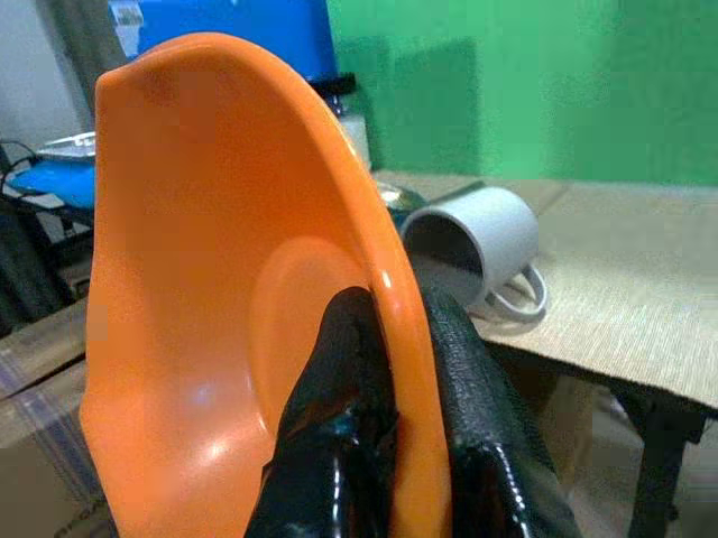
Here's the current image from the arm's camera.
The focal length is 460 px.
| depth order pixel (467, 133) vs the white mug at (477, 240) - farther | Pixel (467, 133) |
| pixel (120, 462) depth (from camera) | 0.185 m |
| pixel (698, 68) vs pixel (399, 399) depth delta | 0.378 m |
